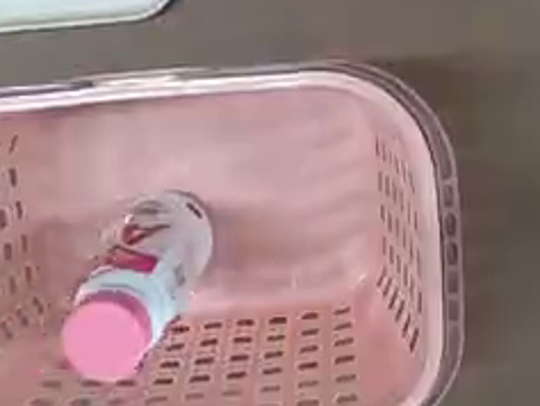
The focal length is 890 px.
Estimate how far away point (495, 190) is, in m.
0.611
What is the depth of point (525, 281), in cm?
62.3
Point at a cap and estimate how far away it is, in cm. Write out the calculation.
Pixel: (110, 327)
Edge pixels: (82, 372), (133, 296)
Size in pixels = sqrt((133 - 82)**2 + (372 - 296)**2) = 92 px
Physical size ~ 4.1 cm
Distance from the camera = focal length * physical size / size in pixels = 890 * 4.1 / 92 = 39.7 cm
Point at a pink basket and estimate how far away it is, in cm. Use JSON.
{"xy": [317, 338], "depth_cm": 56.3}
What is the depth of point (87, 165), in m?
0.599
